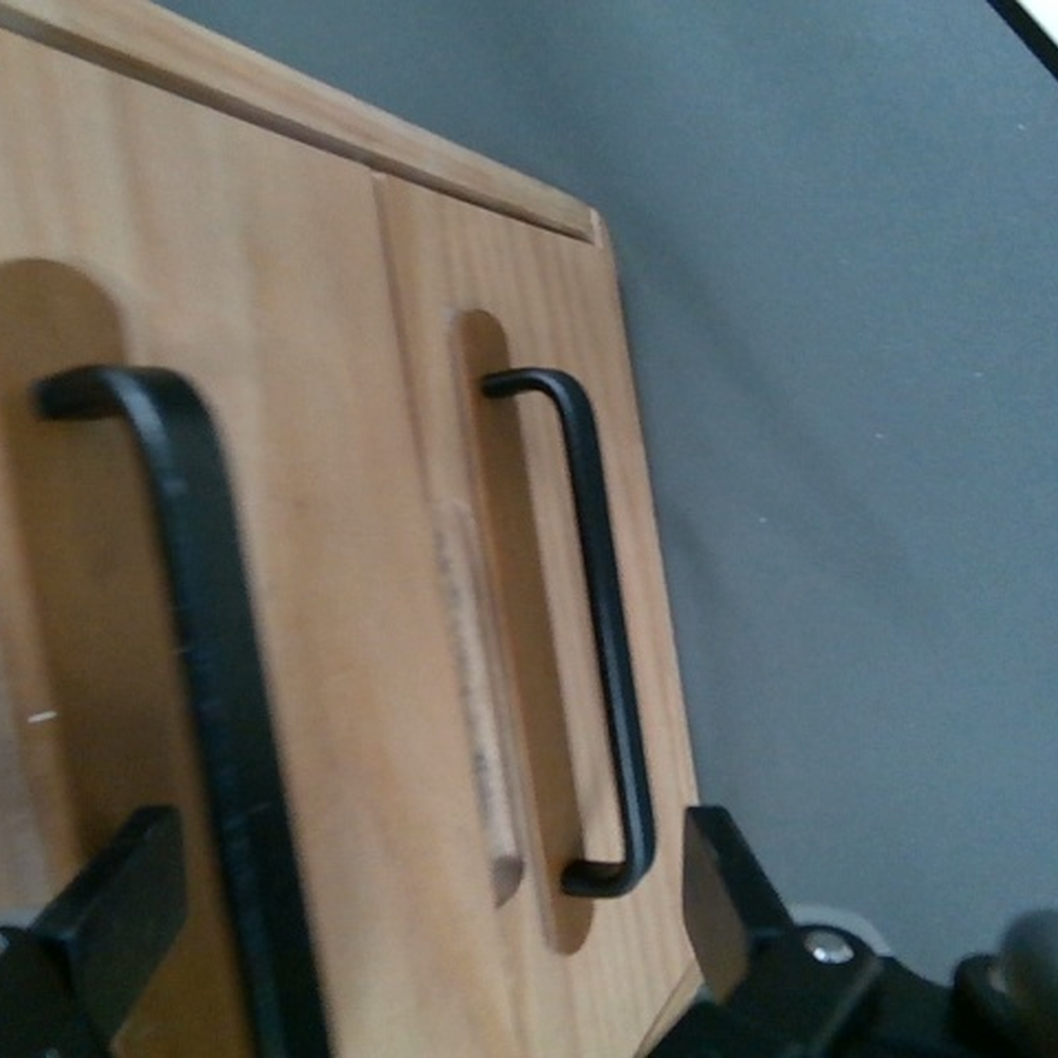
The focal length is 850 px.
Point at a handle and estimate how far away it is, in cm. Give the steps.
Location: (170, 424)
Edges: (109, 366), (319, 986)
Size in the image = sqrt((319 - 109)^2 + (986 - 366)^2) = 655 px
Actual size: about 11.1 cm
Depth = focal length * actual size / size in the image = 850 * 11.1 / 655 = 14.4 cm
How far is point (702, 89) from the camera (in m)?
0.345
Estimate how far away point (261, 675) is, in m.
0.144
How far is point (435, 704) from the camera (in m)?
0.238
